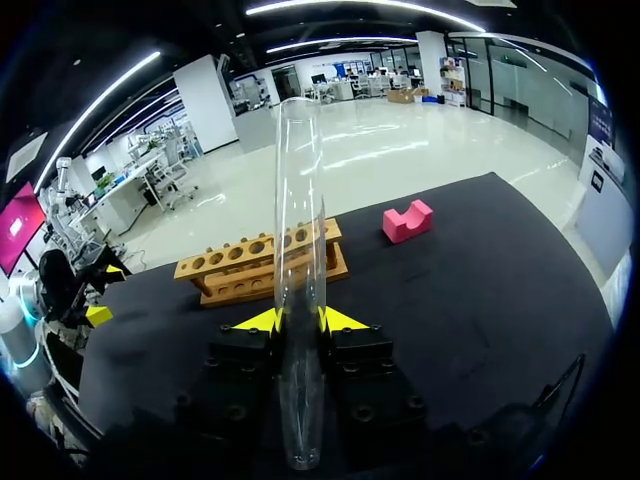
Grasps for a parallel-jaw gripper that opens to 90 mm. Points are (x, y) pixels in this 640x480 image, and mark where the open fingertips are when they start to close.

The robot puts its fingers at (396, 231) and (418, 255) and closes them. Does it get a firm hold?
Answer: No

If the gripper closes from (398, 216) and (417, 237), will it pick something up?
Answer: Yes

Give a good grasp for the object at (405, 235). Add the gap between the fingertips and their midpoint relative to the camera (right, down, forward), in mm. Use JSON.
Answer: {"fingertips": [[405, 210], [408, 244]], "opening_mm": 88, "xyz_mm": [170, -12, 333]}

